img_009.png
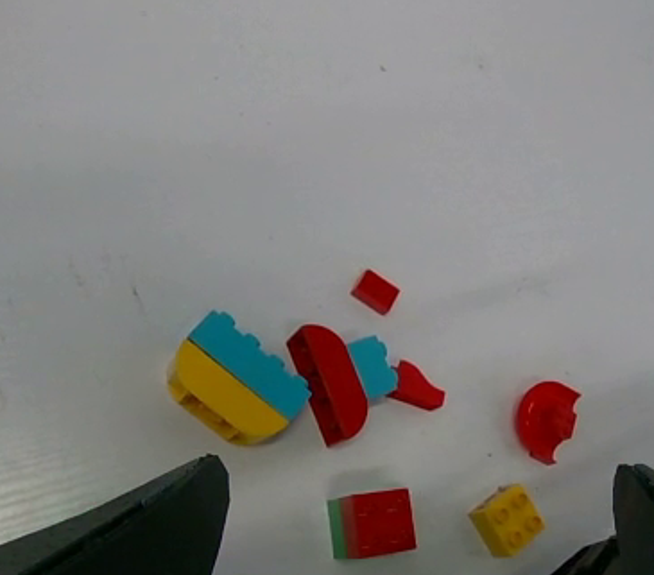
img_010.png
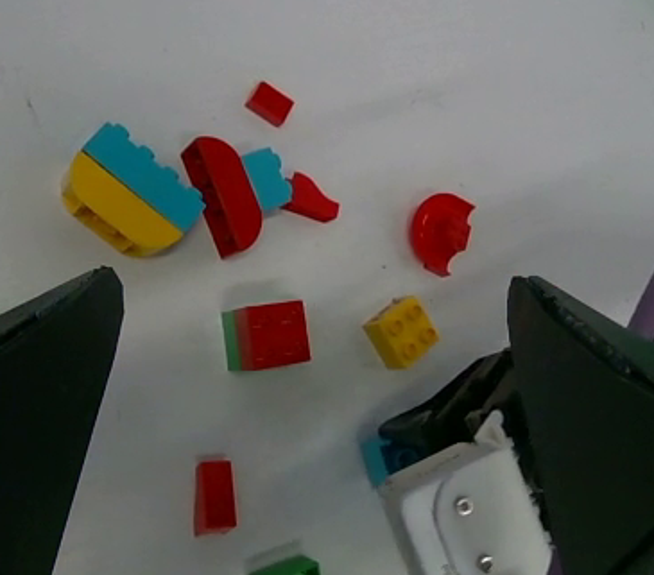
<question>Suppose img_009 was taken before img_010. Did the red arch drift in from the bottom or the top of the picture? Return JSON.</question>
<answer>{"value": "the bottom"}</answer>
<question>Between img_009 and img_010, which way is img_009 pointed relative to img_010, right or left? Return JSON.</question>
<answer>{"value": "left"}</answer>
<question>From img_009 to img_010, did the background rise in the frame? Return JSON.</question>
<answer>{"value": "yes"}</answer>
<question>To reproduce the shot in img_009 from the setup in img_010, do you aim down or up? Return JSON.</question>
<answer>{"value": "up"}</answer>
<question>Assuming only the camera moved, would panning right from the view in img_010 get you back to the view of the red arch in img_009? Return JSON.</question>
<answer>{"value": "no"}</answer>
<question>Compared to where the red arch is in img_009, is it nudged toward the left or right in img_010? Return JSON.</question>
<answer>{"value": "left"}</answer>
